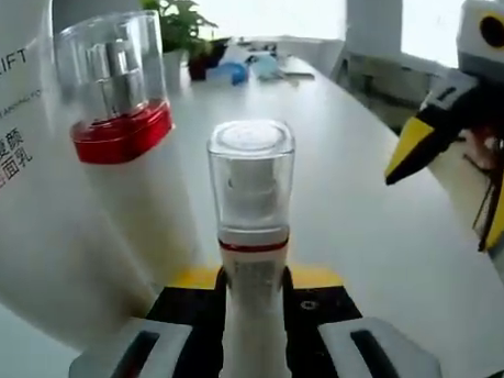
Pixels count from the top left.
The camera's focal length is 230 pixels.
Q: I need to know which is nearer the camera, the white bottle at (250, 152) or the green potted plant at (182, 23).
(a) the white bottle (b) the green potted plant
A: a
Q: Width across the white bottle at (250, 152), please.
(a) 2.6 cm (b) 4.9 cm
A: a
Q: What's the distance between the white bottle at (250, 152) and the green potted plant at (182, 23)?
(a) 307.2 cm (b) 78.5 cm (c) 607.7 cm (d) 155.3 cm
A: b
